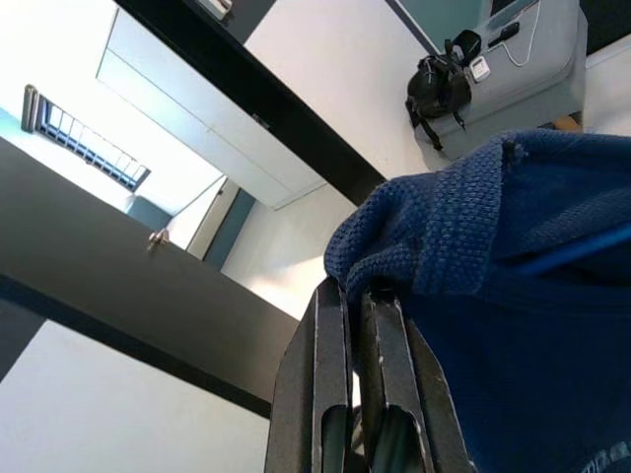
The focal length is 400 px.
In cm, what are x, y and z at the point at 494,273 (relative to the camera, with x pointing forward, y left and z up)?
(9.8, -4.4, -1.0)

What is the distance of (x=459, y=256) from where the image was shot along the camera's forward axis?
0.08 meters

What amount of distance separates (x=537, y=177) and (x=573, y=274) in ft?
0.10

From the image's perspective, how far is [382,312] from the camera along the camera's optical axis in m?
0.08

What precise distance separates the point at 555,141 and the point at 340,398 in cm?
7.4

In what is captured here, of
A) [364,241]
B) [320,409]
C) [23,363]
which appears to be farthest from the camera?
[23,363]

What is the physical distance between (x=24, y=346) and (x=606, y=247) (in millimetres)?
835

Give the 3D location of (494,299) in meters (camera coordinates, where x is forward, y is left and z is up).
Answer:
(0.102, -0.046, -0.017)

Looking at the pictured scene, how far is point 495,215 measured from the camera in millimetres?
74

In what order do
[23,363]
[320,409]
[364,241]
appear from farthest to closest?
[23,363], [364,241], [320,409]

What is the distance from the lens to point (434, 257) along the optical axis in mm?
77

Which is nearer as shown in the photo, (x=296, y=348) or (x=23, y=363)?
(x=296, y=348)

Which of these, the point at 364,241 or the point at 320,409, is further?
the point at 364,241

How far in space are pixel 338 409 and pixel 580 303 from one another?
79 millimetres

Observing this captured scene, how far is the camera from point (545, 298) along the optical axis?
103 millimetres

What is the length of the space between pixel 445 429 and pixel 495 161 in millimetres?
52

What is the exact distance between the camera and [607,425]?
4.60 inches

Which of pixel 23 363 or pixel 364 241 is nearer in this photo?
pixel 364 241

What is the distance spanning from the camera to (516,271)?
99mm

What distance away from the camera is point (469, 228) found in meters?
0.07

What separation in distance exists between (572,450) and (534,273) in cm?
5.8

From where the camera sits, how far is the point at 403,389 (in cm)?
6.6

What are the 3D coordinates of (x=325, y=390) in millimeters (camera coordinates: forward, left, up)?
(66, -2, -26)
